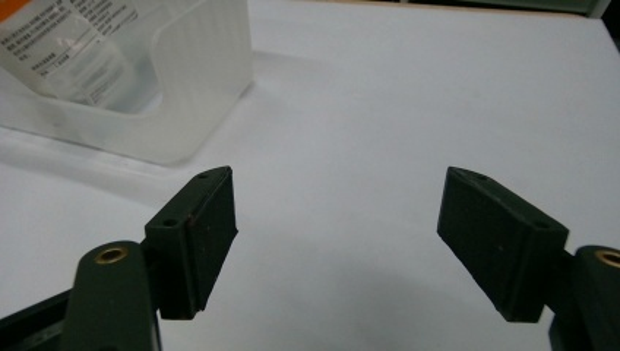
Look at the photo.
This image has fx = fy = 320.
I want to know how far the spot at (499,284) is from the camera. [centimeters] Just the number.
7.7

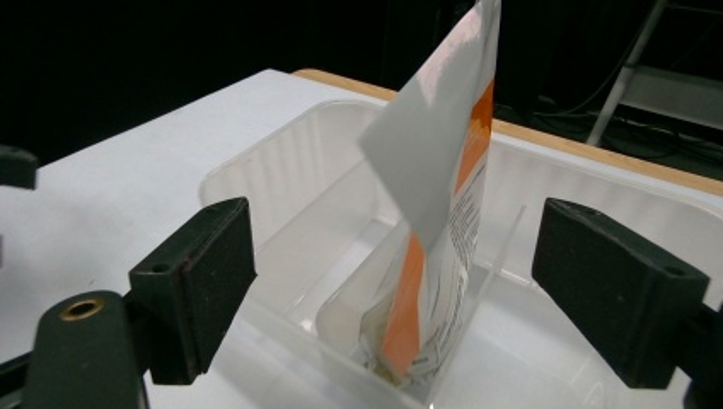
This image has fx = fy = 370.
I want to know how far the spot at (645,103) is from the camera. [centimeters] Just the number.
133.4

